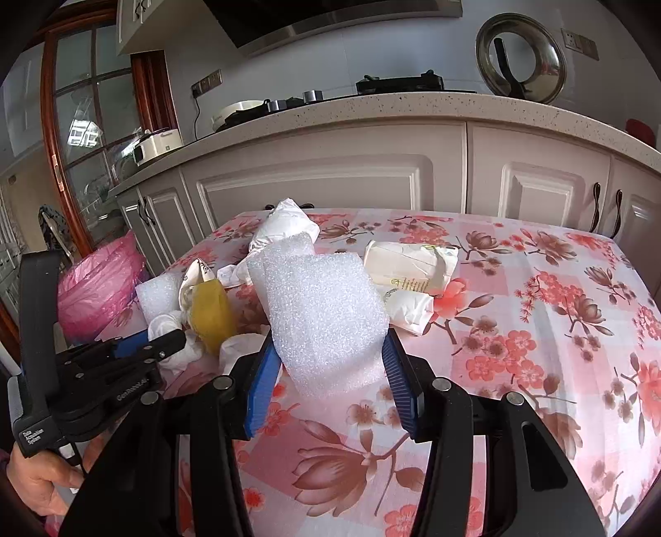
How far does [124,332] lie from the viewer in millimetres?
270

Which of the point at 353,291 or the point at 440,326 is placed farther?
the point at 440,326

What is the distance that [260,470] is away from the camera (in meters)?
0.129

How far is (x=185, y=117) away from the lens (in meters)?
1.160

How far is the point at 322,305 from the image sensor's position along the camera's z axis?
123 mm

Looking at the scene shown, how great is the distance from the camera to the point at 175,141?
104.5 centimetres

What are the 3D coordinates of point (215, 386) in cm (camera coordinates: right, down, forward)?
(-3.9, 3.7, 7.2)

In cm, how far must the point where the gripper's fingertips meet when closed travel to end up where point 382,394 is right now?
7.3

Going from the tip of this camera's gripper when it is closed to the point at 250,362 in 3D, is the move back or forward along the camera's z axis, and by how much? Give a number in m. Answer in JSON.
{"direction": "back", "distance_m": 0.039}

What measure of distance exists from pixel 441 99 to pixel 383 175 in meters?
0.178

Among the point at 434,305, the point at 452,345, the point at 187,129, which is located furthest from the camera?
the point at 187,129

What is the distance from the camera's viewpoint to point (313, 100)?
1.517ft

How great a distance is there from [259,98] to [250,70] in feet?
0.556

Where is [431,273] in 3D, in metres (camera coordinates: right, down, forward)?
(0.093, 0.000, 0.228)

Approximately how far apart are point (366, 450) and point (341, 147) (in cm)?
44.7

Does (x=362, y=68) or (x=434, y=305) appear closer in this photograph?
(x=434, y=305)

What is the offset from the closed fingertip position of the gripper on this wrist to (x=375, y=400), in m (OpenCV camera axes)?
(0.029, 0.054, 0.035)

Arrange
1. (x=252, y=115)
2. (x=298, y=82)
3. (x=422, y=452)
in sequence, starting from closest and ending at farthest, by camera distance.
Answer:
(x=422, y=452), (x=252, y=115), (x=298, y=82)

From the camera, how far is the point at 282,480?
123 mm

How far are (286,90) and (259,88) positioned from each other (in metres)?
0.153

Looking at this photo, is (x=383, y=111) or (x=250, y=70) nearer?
(x=383, y=111)

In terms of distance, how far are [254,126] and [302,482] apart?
0.544 meters

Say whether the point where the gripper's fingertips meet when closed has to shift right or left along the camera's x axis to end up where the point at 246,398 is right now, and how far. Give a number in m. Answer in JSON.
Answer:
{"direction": "left", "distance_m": 0.028}

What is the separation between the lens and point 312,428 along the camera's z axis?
15.4 centimetres

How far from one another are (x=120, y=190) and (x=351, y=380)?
1.311m

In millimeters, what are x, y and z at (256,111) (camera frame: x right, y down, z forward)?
(-236, -500, 649)

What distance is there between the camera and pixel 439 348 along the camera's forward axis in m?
0.190
